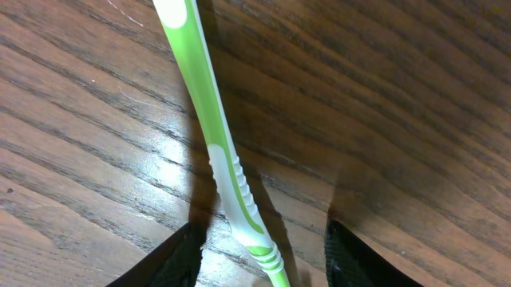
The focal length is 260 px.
- How much lateral travel brings the tool tip in line with the toothbrush? [centimetres] Number only. Count right as positive.
= -1.8
- camera image wise should i go up or down to be aiming at the toothbrush
= up
